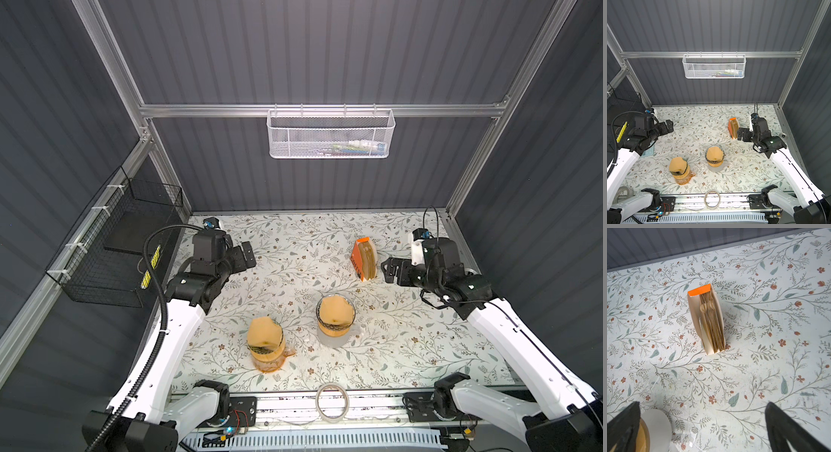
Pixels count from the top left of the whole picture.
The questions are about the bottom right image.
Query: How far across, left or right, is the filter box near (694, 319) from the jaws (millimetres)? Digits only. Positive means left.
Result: 14
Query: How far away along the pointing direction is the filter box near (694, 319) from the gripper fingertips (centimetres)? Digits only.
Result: 19.1
